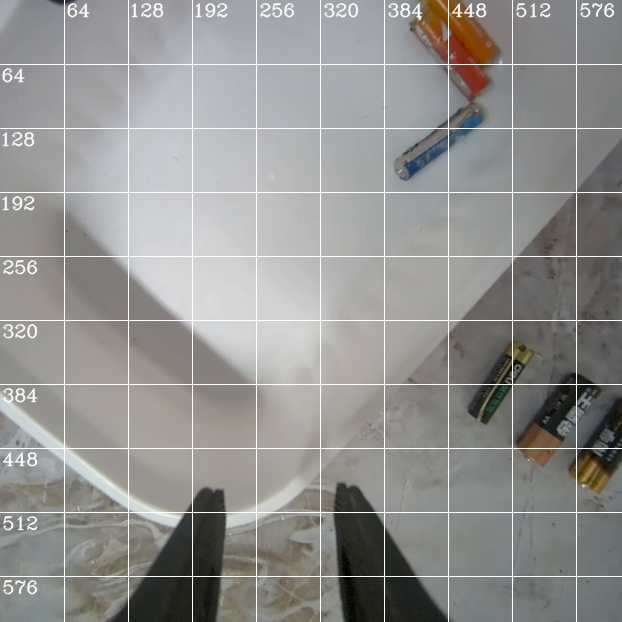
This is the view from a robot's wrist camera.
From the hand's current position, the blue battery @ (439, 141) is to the right.
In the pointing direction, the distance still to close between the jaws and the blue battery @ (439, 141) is 12 centimeters.
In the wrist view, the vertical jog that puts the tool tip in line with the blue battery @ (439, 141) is 8 centimeters up.
